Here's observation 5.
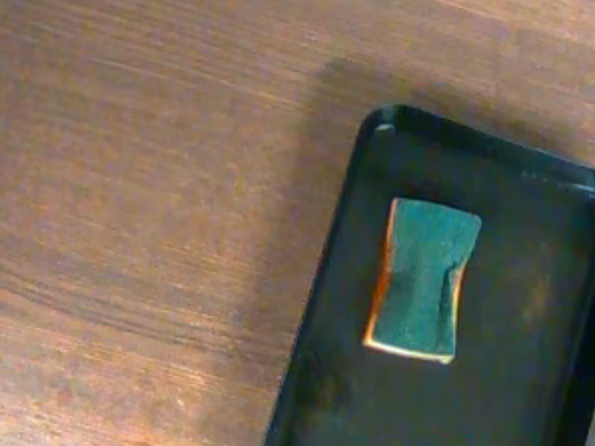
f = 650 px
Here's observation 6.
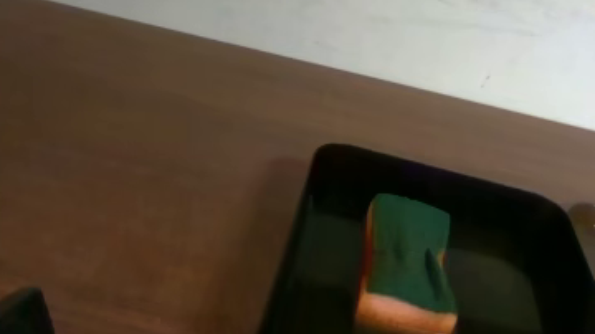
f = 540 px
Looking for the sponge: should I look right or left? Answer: Right.
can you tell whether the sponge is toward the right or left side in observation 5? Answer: Right.
